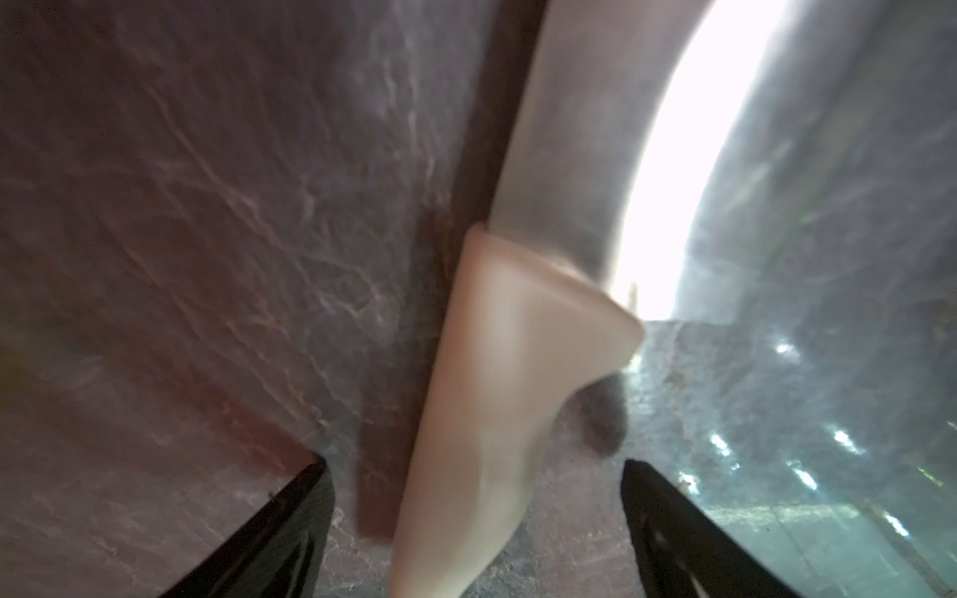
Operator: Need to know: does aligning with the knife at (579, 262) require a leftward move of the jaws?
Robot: no
